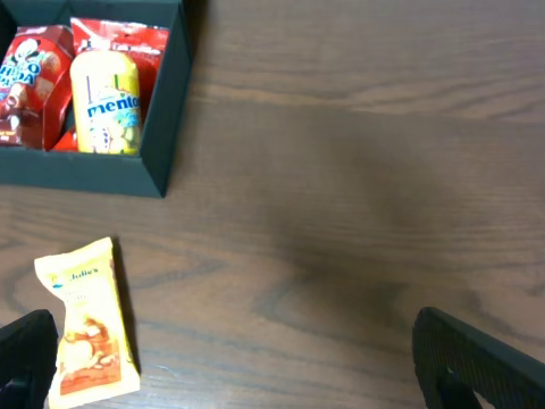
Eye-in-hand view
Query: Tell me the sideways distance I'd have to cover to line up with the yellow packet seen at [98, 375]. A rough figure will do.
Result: Estimate: 0.10 m left.
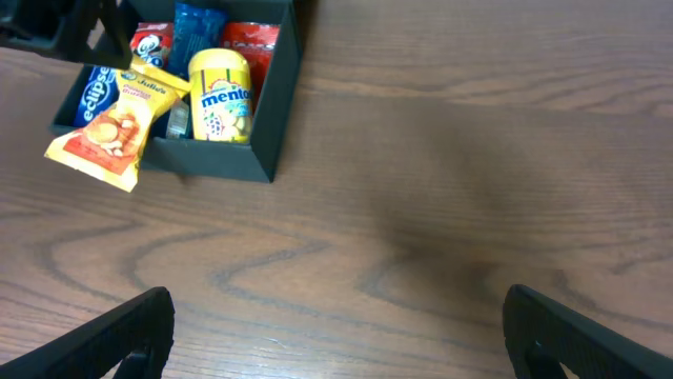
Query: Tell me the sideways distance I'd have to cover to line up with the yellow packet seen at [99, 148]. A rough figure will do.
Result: Estimate: 0.19 m left.
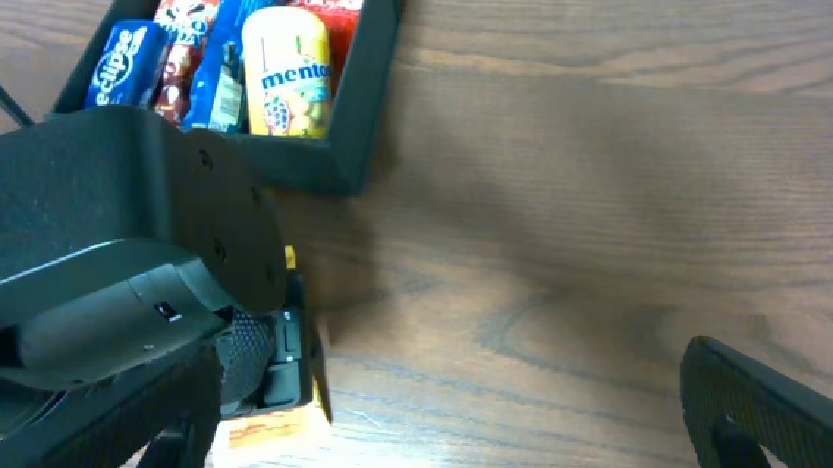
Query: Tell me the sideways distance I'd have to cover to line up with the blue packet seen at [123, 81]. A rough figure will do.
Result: Estimate: 0.22 m left.
